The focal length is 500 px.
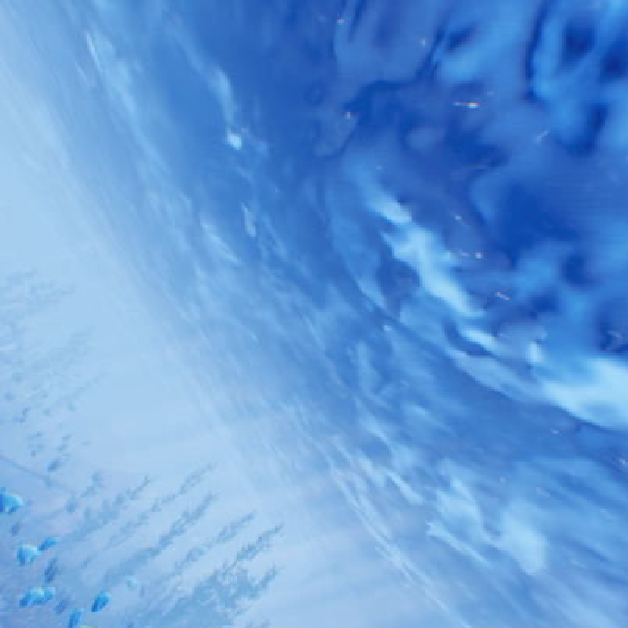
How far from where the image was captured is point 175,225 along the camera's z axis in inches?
871

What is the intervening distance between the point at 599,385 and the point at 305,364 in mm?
11693

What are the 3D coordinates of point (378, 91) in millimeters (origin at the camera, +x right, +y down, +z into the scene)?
(1083, -3629, 9035)

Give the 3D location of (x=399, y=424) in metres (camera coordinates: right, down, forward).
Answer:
(2.63, 3.47, 15.10)

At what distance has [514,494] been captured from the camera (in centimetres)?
1200

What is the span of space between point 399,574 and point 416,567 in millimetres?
3523

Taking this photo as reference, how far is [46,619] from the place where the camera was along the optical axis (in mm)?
14657

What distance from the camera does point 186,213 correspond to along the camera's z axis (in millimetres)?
20127

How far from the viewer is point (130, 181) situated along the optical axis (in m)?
23.9

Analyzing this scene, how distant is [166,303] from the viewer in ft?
108

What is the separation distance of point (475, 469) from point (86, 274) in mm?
57474

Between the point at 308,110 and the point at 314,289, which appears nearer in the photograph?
the point at 308,110

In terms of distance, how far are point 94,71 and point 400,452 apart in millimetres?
17503

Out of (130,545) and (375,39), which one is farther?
(130,545)

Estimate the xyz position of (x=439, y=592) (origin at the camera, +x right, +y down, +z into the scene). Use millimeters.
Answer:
(5677, 12602, 20926)

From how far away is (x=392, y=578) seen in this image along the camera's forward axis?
26.1 meters

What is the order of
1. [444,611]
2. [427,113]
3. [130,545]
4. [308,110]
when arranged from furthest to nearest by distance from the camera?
[130,545], [444,611], [308,110], [427,113]

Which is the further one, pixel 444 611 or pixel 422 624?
pixel 422 624

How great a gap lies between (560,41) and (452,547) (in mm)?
15821

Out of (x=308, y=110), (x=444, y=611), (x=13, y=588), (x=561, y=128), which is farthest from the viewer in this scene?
(x=444, y=611)

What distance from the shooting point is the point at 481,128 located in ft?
25.5

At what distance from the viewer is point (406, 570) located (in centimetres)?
2311

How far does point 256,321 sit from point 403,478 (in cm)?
849
